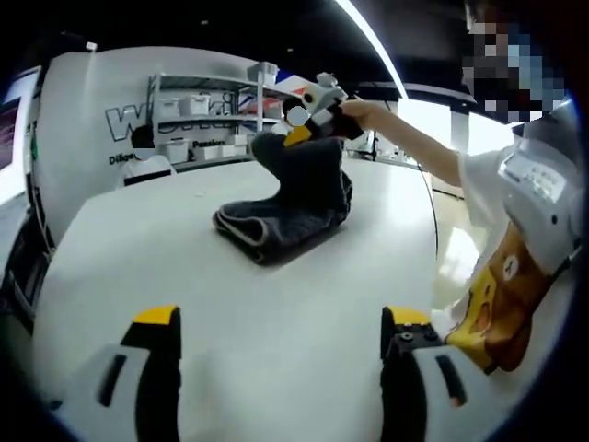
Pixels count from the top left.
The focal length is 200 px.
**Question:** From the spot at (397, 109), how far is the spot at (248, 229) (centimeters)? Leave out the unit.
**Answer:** 598.3

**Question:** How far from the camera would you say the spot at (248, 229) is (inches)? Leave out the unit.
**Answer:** 10.1

